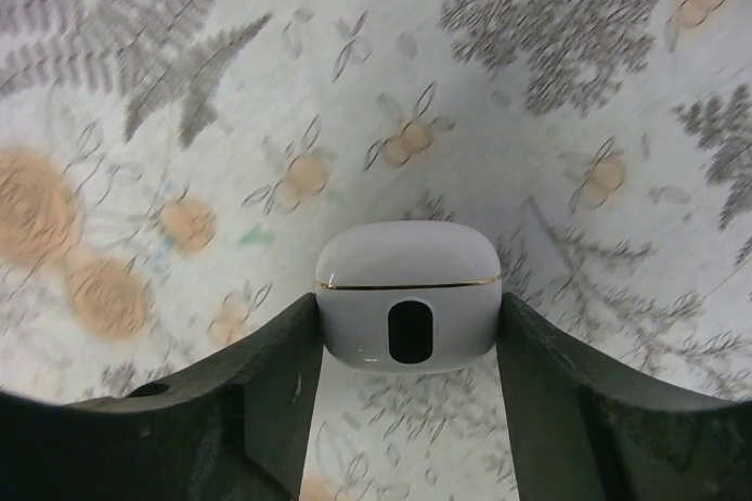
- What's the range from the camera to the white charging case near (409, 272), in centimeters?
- approximately 12.6 cm
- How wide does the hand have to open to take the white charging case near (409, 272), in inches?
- approximately 2.0 in
